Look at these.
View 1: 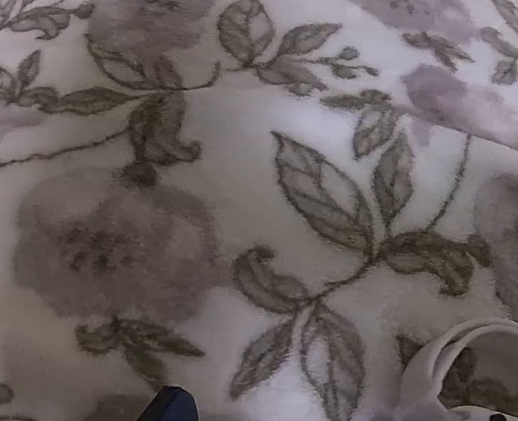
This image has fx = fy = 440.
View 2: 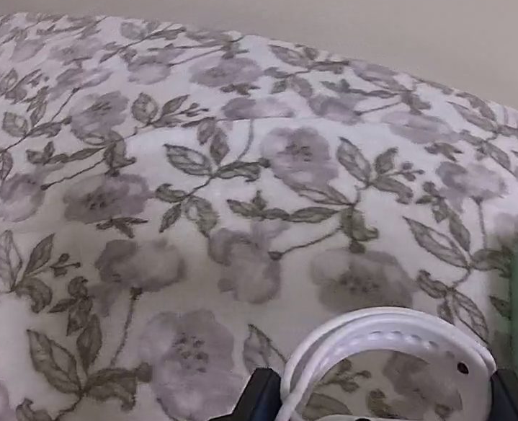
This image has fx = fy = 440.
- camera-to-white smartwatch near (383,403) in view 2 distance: 0.238 m
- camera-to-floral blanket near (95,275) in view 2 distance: 0.294 m
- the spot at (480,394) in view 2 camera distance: 0.100 m
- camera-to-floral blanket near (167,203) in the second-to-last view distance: 0.148 m
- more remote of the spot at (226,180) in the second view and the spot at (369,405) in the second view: the spot at (226,180) in the second view
